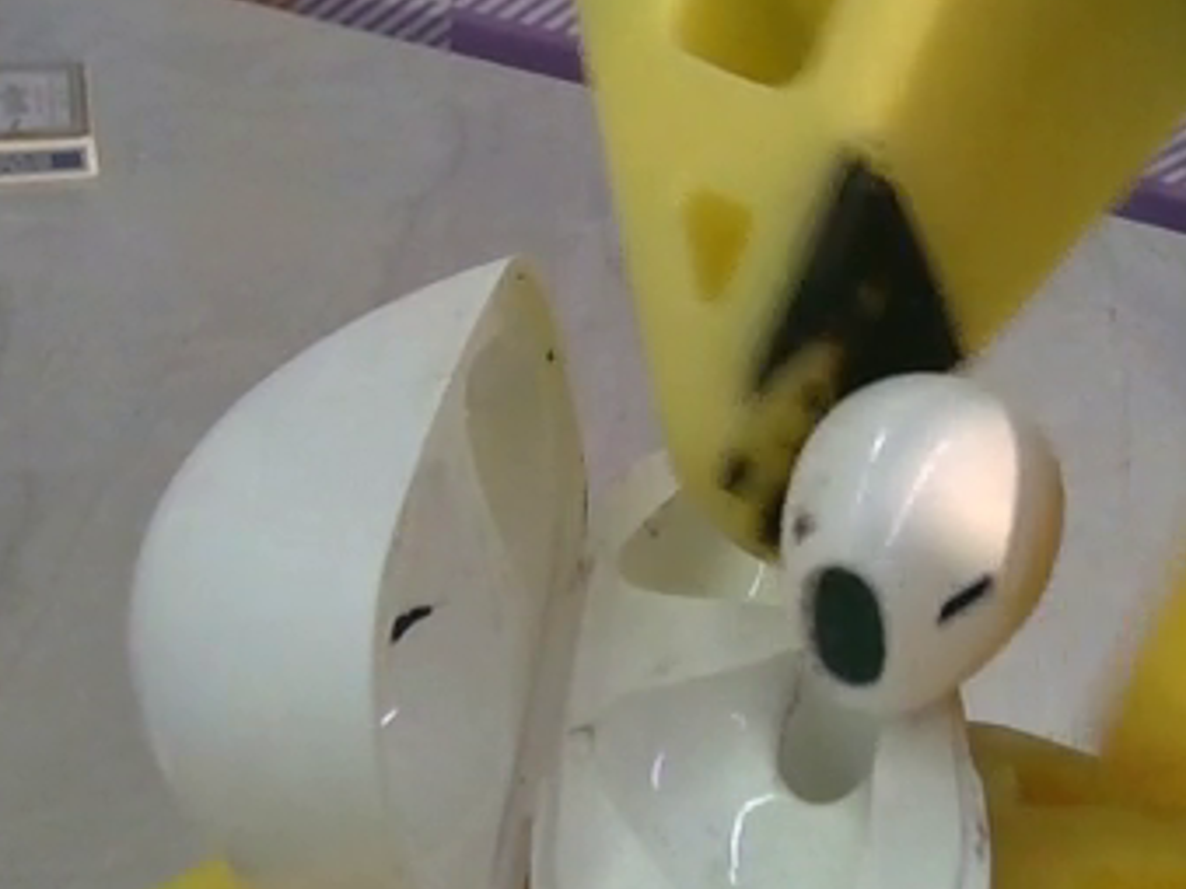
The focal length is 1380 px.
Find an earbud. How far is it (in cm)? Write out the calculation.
Location: (911, 526)
Edges: (921, 376), (921, 708)
Apparent size = 708 - 376 = 332 px
True size ~ 1.5 cm
Distance = focal length * true size / apparent size = 1380 * 1.5 / 332 = 6.2 cm
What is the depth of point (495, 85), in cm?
63.0
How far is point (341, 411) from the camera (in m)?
0.062
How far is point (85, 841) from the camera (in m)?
0.304
